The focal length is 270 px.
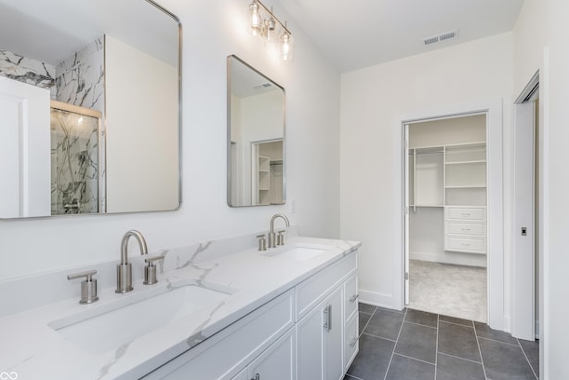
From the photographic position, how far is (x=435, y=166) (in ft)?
15.6

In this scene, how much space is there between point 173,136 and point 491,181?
108 inches

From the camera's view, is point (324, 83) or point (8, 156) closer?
point (8, 156)

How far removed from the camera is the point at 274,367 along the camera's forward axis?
106 centimetres

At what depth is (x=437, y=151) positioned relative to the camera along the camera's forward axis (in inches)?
184

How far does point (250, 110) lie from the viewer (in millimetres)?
1860

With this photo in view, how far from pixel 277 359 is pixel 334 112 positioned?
2.66 meters

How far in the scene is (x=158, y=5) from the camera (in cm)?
128

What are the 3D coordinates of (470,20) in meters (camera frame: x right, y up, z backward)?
(1.59, 1.44, -2.30)

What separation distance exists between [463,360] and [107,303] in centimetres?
239

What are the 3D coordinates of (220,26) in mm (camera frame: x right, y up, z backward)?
(-375, 964, -1623)

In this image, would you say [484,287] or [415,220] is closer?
[484,287]

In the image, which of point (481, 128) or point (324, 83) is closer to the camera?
point (324, 83)

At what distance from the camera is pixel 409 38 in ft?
8.51

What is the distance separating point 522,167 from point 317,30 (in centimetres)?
215

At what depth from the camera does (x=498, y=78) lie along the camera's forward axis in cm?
250

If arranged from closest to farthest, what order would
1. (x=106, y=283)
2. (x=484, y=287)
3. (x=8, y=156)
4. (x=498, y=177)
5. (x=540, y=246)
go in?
(x=8, y=156) → (x=106, y=283) → (x=540, y=246) → (x=498, y=177) → (x=484, y=287)

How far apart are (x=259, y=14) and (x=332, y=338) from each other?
6.90 ft

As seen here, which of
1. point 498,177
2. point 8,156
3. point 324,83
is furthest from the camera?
point 324,83

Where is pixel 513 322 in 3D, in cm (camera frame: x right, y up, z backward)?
(199, -115, -233)

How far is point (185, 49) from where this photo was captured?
4.61 ft

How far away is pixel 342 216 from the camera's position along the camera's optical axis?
10.7ft

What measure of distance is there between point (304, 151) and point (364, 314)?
1.80m
